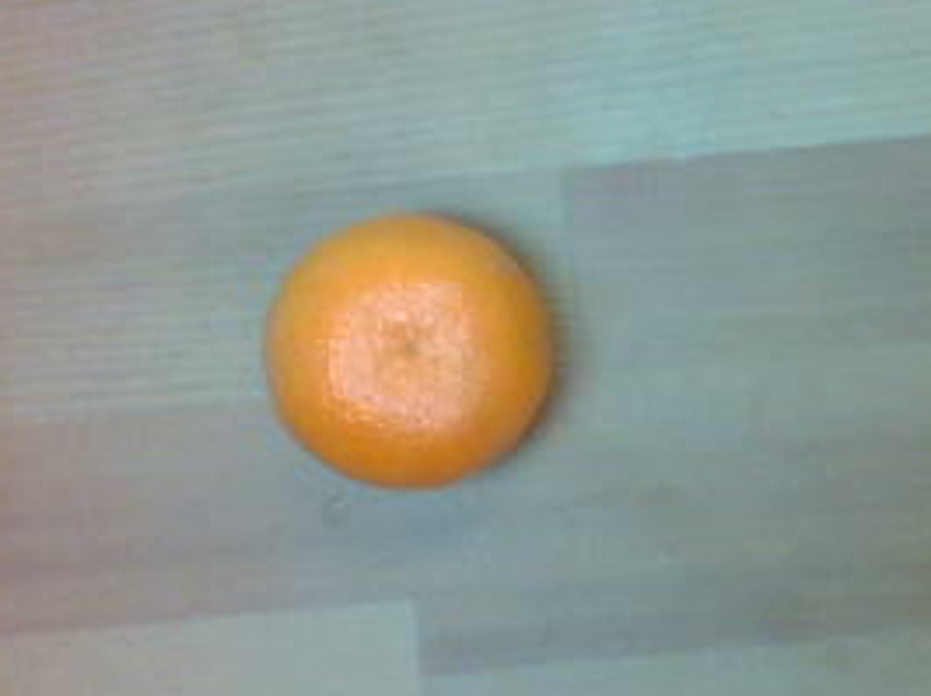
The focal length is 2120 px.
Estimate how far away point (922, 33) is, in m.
0.439
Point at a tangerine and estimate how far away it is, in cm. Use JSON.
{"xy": [411, 351], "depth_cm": 39.8}
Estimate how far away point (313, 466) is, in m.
0.439
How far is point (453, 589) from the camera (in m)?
0.437
